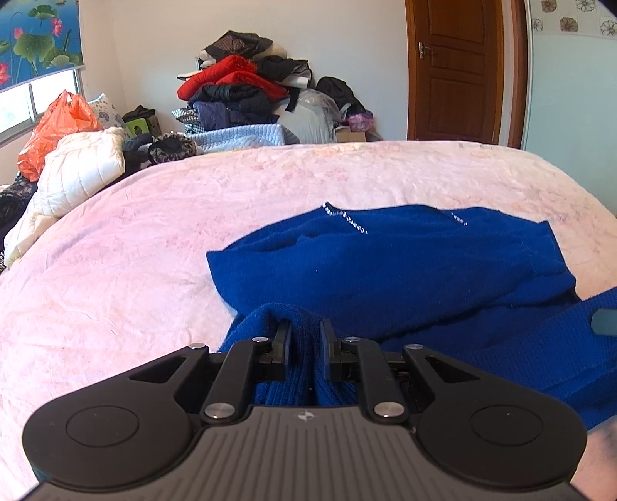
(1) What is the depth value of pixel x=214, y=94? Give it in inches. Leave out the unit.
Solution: 58.6
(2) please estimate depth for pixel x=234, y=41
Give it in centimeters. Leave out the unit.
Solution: 149.0
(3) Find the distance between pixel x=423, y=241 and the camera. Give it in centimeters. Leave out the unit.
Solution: 31.4
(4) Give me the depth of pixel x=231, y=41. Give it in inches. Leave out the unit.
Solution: 58.8
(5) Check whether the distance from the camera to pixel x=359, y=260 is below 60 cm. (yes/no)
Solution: yes
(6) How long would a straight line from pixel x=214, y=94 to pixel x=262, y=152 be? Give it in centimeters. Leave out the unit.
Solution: 117.0
